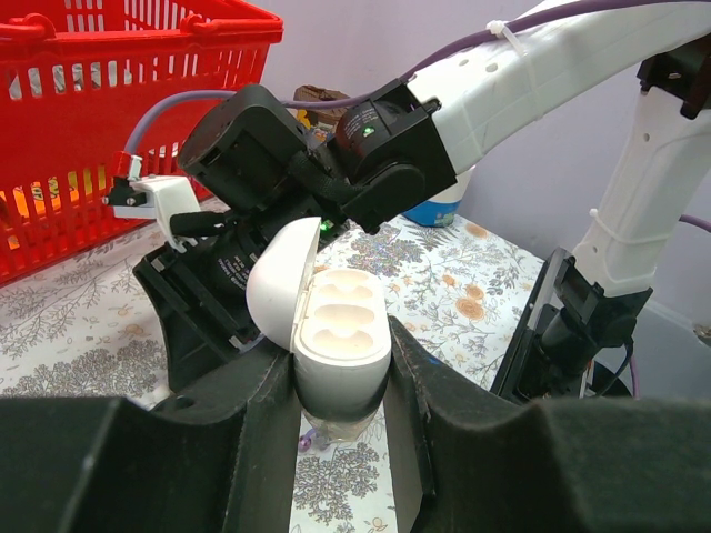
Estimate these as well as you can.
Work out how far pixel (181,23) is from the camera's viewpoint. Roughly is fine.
40 cm.

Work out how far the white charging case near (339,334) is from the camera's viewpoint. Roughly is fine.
10 cm.

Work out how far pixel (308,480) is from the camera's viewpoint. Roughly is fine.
35 cm.

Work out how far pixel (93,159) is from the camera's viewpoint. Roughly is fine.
41 cm.

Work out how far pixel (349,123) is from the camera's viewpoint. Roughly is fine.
30 cm.

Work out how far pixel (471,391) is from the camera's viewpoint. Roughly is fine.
8 cm.

